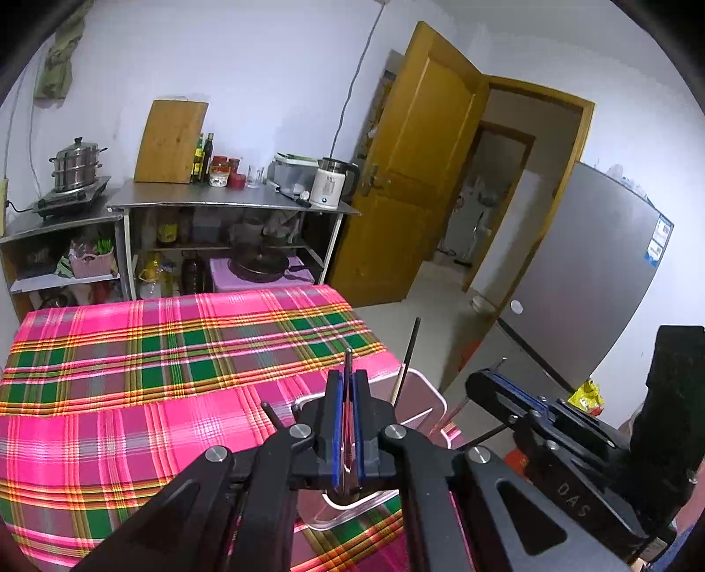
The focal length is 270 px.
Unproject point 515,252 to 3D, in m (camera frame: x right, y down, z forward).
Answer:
(1.747, -0.586, 2.427)

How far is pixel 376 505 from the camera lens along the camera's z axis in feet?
0.868

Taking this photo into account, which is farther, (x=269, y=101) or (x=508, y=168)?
(x=508, y=168)

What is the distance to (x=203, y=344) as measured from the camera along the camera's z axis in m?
0.393

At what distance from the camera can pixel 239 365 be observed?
384 mm

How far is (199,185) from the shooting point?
109.2cm

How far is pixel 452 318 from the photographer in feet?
7.579

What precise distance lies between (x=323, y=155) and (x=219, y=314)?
4.579 feet

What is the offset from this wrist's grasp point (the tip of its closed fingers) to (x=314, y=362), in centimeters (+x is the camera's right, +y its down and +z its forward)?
(-5.8, 5.6, 31.1)

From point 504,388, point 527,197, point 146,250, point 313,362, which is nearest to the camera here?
point 504,388

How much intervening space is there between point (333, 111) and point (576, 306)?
1609mm

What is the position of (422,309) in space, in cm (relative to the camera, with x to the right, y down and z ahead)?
(62.1, 1.0, 226.6)

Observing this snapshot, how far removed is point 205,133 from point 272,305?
118.1cm

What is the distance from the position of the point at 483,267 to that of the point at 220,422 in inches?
120.92

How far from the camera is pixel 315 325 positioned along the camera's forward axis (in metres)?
0.529

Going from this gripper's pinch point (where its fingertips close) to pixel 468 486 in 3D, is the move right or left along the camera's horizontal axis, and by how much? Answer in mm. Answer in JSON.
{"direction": "right", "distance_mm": 31}

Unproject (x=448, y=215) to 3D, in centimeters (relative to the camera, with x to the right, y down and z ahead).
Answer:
(129.0, -120.7, 322.2)

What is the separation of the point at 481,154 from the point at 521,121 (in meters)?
0.884

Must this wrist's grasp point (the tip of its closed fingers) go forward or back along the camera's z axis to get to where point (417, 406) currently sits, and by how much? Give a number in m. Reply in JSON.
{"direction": "forward", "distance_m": 0.151}

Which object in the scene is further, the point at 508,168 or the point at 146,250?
the point at 508,168

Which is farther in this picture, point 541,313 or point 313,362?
point 541,313

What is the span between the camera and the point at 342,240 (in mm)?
1530

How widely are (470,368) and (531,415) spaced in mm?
1196

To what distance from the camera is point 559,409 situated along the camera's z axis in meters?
0.114

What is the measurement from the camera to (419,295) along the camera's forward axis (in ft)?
8.143

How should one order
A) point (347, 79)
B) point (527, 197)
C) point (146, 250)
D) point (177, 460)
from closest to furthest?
point (177, 460)
point (146, 250)
point (347, 79)
point (527, 197)

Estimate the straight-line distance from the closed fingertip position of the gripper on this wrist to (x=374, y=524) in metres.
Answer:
0.248
